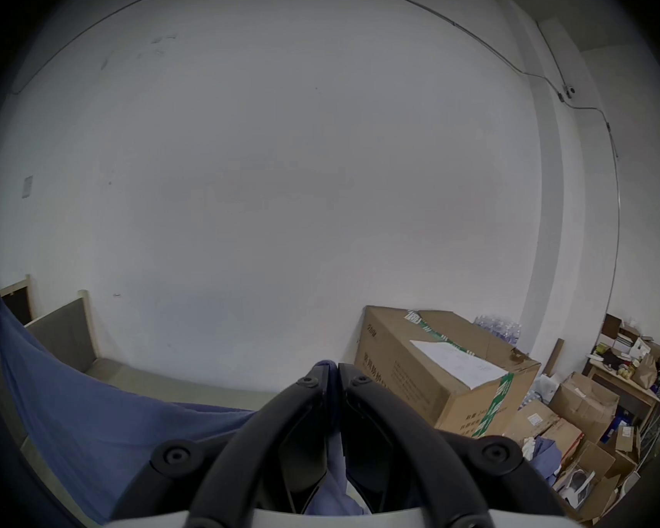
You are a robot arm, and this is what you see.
Input: What distance is the point at (303, 211) from the camera at, in cm? Format: JSON
Output: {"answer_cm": 86.0}
Input: What distance is the point at (481, 371) from the camera at, in cm? Format: JSON
Output: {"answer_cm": 47.9}
Input: What distance is the point at (173, 341) from the camera at, in cm? Format: JSON
Output: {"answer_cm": 83.0}
Input: What distance is the point at (488, 395) from the camera at, in cm? Format: JSON
Output: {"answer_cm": 43.1}
Input: What distance is the point at (273, 154) from the camera at, in cm? Format: JSON
Output: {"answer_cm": 79.9}
